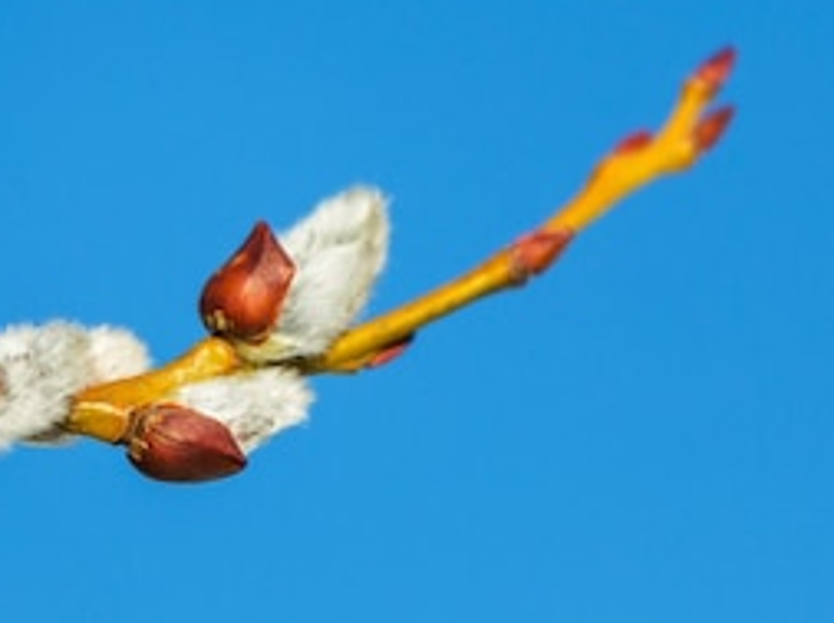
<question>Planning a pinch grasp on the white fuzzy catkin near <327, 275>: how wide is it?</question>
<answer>Just about 0.008m.</answer>
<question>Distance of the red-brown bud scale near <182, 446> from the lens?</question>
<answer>Around 0.286m.</answer>
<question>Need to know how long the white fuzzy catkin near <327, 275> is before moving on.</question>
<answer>Around 0.015m, longest side.</answer>
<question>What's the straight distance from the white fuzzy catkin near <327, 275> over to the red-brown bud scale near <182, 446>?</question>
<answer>The distance is about 0.018m.</answer>
